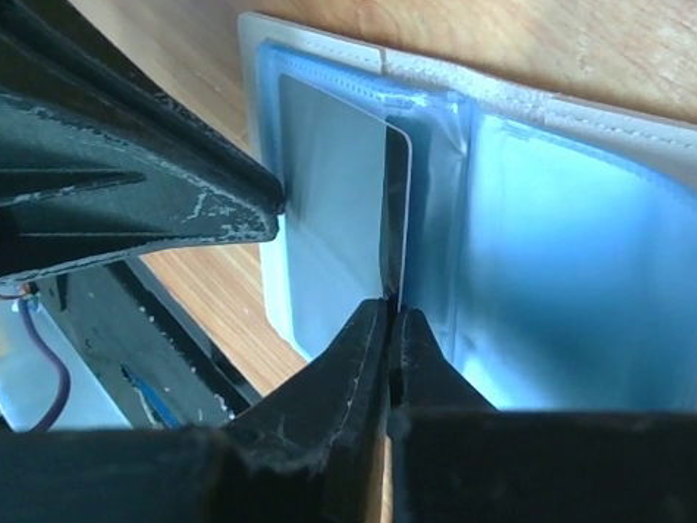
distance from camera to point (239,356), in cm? The depth is 26.2 cm.
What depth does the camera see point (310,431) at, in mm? Point (310,431) sits about 76 mm away.
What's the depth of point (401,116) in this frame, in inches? Around 5.3 in.
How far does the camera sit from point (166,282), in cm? Looks like 29.2 cm.
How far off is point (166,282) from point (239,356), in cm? Looks like 5.5 cm.
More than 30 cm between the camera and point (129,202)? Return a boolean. false
